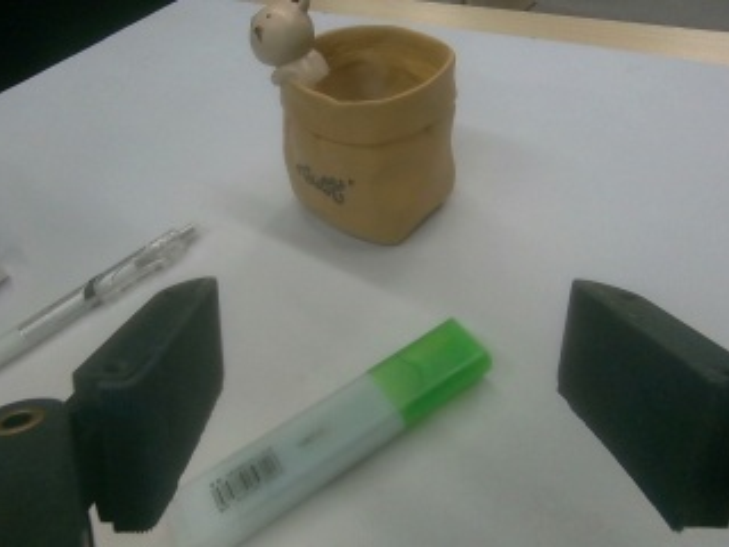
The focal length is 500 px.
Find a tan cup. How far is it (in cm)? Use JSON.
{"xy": [372, 131], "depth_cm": 19.3}
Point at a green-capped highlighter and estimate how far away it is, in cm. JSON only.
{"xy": [342, 429], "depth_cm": 16.3}
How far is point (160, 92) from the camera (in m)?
0.391
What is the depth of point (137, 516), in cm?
7.1
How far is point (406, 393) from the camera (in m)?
0.169
